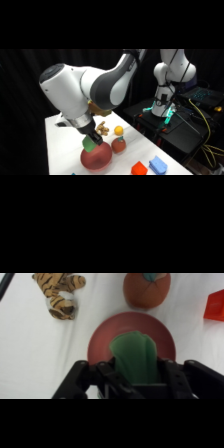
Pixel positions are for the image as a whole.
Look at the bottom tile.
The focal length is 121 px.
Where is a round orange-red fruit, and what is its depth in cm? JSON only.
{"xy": [146, 289], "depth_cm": 22.6}
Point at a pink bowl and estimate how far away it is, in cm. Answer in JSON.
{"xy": [102, 336], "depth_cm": 27.1}
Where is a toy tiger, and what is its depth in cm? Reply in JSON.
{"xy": [59, 292], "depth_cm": 25.0}
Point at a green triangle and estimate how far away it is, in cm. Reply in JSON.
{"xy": [134, 356], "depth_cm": 13.2}
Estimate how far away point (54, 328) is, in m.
0.306
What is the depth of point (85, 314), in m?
0.300
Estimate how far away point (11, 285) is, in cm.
30.1
